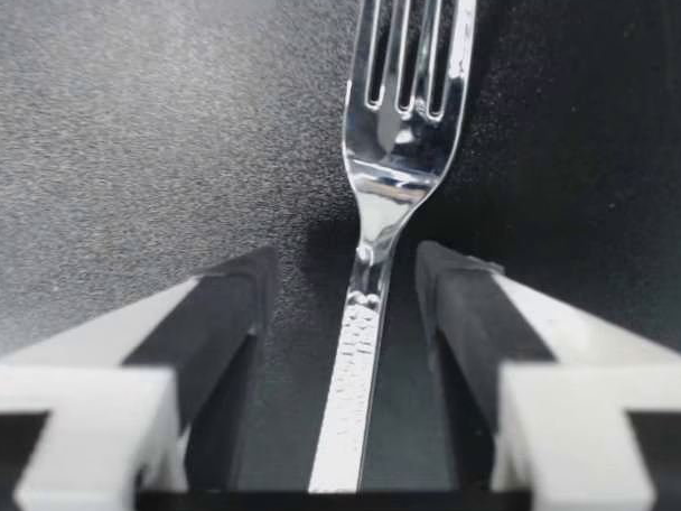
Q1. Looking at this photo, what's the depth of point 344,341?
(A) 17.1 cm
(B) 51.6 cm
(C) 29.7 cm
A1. (A)

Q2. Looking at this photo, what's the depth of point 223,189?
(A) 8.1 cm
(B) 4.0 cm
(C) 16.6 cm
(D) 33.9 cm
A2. (C)

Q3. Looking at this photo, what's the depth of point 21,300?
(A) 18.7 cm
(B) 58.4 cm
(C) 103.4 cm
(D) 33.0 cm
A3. (A)

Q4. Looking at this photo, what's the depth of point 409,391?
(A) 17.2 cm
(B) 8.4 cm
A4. (A)

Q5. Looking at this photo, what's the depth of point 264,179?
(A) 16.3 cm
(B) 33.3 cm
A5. (A)

